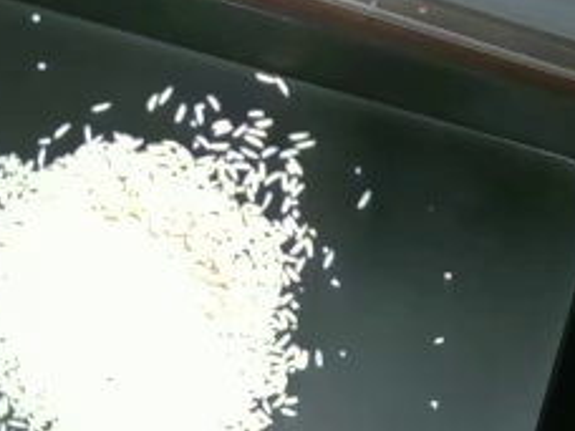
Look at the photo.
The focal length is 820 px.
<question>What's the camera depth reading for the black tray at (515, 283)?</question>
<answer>27.1 centimeters</answer>
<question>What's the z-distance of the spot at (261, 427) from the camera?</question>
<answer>27.5 centimeters</answer>
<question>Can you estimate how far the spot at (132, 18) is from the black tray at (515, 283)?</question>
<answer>15.5 centimeters</answer>
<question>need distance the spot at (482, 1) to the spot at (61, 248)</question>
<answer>16.0 centimeters</answer>
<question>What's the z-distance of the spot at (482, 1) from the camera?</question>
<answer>26.4 centimeters</answer>
